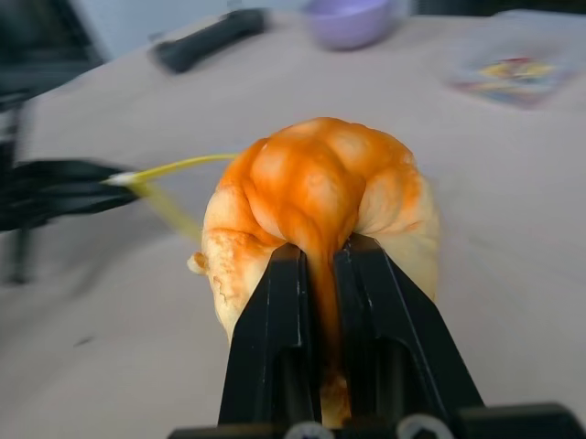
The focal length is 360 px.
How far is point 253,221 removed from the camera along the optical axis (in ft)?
0.34

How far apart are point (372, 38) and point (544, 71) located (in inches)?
8.72

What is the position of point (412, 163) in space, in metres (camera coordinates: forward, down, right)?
(0.119, -0.018, 0.040)

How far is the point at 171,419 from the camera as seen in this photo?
180 mm

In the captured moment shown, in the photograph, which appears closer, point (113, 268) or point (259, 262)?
point (259, 262)

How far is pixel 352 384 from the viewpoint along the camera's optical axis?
0.06m

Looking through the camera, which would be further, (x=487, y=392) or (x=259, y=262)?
(x=487, y=392)

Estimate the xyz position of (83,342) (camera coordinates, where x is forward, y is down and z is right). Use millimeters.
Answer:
(227, 81, -133)

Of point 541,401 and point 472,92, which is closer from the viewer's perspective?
point 541,401

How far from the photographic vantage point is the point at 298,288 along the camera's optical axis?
69 millimetres

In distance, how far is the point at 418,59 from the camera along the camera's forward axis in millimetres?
421

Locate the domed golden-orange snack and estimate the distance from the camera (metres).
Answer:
(320, 197), 0.088 metres

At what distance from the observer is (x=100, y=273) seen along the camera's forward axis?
26.5 centimetres

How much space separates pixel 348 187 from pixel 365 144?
22mm

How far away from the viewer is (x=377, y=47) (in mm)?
473

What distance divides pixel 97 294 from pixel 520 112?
14.67 inches

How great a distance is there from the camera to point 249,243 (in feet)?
0.33
